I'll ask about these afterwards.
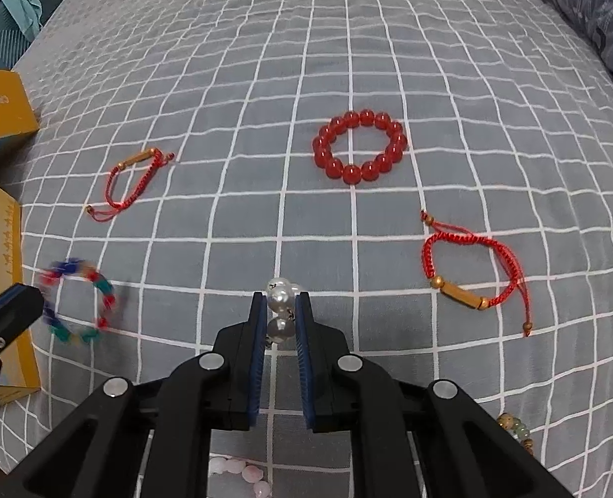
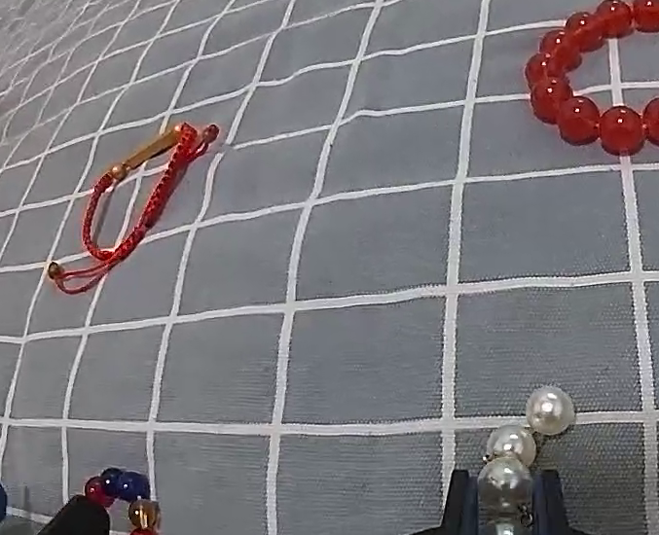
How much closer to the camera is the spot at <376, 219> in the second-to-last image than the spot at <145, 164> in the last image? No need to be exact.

6 centimeters

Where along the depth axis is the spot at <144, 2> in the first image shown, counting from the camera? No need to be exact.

Approx. 46 centimeters

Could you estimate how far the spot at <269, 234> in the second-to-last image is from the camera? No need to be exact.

Approx. 20 centimeters

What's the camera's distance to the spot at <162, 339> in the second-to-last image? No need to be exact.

Approx. 18 centimeters

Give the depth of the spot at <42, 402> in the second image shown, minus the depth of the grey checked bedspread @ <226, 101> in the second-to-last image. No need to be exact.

-5 centimeters

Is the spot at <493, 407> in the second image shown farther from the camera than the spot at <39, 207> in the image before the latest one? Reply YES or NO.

NO

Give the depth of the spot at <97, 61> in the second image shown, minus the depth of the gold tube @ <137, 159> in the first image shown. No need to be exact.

10 centimeters

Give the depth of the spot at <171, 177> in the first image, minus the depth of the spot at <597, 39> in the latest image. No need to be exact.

5 centimeters

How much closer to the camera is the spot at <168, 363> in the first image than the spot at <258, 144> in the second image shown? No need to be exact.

5 centimeters

